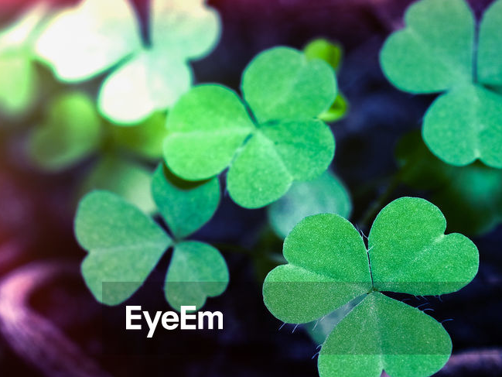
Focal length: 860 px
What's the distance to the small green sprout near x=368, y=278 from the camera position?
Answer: 7.9 centimeters
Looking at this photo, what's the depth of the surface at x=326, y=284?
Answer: 7.9 centimeters
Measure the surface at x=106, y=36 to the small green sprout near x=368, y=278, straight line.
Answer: 4.4 centimeters
